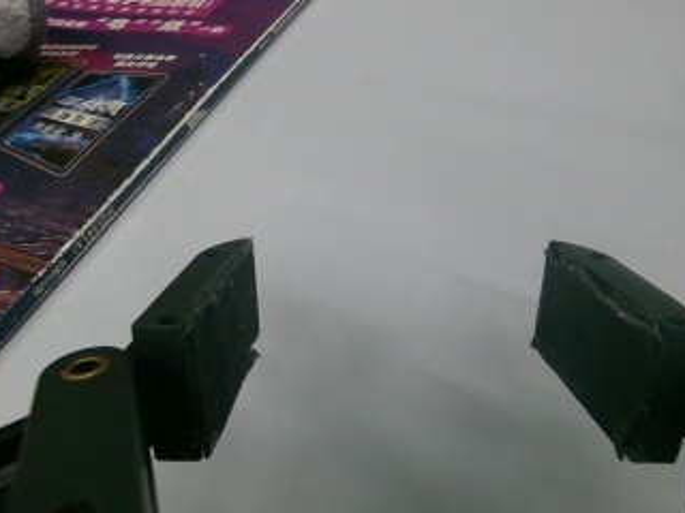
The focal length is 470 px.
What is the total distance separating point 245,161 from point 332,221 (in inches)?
1.89

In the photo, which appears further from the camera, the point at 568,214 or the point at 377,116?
the point at 377,116

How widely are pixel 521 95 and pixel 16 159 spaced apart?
203 mm

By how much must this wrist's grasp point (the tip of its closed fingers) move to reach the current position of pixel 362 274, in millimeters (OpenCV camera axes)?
(-7, -1, 31)

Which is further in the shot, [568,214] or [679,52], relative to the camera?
[679,52]

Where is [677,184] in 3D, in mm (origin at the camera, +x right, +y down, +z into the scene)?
(118, -25, 158)

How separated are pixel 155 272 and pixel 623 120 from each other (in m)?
0.185

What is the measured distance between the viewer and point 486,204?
158mm

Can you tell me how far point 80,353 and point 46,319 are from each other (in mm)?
87

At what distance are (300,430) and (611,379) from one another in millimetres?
72

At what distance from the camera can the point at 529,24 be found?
23.4 cm

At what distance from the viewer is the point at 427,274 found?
14.2 centimetres

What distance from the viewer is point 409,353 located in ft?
0.413

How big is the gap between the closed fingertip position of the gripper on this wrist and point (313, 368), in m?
0.034

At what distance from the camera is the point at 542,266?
0.141m

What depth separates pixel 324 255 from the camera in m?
0.149

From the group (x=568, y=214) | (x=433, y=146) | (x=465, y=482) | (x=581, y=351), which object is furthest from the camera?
(x=433, y=146)

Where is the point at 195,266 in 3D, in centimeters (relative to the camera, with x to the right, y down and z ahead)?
(-2.8, 0.2, 8.9)

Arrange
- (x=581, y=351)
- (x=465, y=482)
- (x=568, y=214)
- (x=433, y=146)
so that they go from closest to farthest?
(x=581, y=351) < (x=465, y=482) < (x=568, y=214) < (x=433, y=146)

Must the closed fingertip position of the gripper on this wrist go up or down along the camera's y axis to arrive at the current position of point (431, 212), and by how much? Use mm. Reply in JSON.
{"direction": "up", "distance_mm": 21}

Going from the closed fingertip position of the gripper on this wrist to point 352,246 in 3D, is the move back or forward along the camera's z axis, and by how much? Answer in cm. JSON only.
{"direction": "forward", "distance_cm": 3.9}

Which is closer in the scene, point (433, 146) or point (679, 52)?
point (433, 146)

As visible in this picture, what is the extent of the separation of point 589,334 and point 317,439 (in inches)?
2.66

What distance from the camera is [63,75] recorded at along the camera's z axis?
215 millimetres

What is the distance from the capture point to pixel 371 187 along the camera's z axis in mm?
167

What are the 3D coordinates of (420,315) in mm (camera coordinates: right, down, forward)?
(22, 17, 133)

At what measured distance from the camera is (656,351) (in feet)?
0.212
